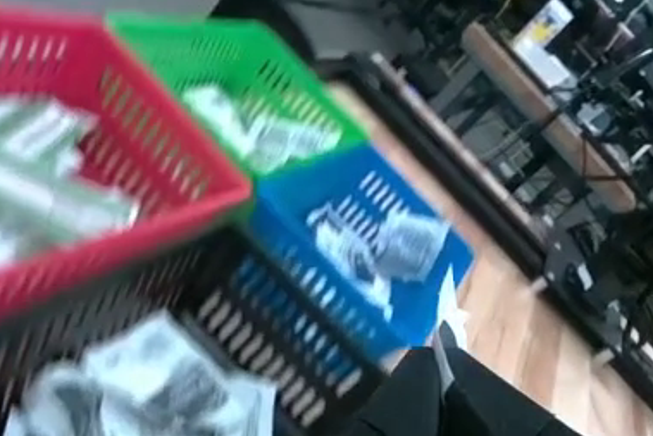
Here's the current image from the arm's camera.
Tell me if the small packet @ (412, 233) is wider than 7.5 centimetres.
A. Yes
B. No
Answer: B. No
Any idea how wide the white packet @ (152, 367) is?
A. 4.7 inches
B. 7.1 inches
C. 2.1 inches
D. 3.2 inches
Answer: C. 2.1 inches
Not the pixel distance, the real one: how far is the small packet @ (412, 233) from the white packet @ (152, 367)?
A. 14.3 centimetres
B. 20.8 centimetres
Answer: B. 20.8 centimetres
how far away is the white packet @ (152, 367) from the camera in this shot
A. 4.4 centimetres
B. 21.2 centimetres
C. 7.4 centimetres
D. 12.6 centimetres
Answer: B. 21.2 centimetres
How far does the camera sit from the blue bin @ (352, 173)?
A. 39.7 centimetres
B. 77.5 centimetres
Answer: A. 39.7 centimetres
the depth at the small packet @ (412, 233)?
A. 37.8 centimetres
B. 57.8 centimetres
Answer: A. 37.8 centimetres
